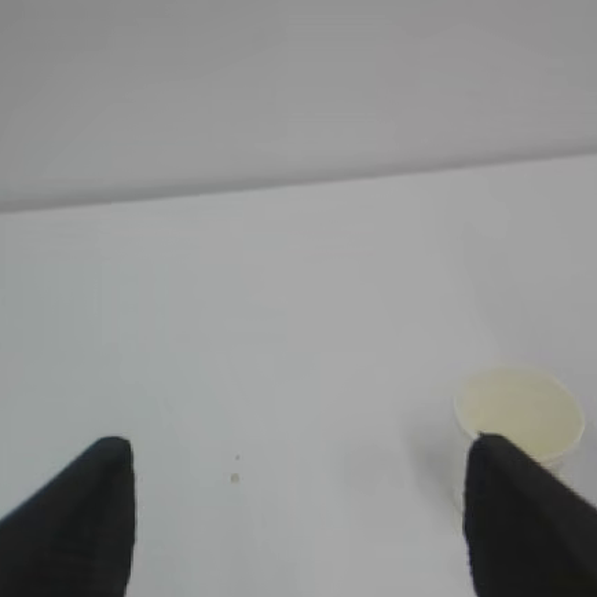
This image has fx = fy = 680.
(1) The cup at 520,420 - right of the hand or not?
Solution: Yes
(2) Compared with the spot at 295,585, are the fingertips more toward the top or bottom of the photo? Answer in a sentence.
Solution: The fingertips are closer to the top edge than the spot at 295,585.
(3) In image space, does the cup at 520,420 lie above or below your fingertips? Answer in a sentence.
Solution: In the picture, the cup at 520,420 is above the fingertips.
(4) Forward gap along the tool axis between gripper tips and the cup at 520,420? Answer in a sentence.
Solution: To be level with the cup at 520,420, the gripper must still advance 28.0 cm.
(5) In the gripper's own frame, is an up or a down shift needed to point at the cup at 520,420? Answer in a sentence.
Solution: To aim directly at the cup at 520,420, the end effector must shift, in its own frame, down.
